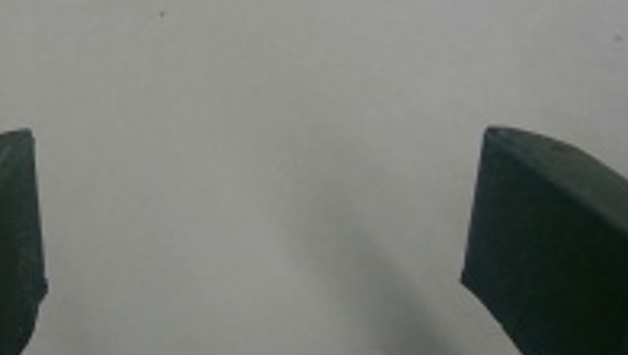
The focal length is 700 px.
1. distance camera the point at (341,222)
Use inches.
The point at (341,222) sits about 6.2 in away.
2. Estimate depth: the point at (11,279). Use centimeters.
About 8.4 cm.
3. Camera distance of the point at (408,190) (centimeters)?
It's roughly 15.8 cm from the lens.
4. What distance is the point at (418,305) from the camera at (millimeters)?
The camera is 148 mm from the point at (418,305).
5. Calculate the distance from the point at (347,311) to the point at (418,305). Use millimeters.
Approximately 14 mm.
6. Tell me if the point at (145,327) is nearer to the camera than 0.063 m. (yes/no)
no
